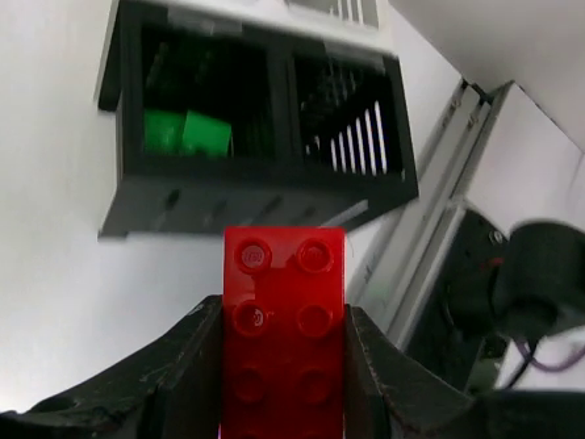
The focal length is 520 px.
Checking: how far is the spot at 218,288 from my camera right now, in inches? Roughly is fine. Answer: Looks like 16 inches.
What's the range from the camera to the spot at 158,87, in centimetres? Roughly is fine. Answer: About 35 centimetres.
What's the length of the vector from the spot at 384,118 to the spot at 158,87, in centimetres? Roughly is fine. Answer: Around 16 centimetres, point to point.
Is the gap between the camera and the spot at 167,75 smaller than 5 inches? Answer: no
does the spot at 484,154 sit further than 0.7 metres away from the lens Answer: no
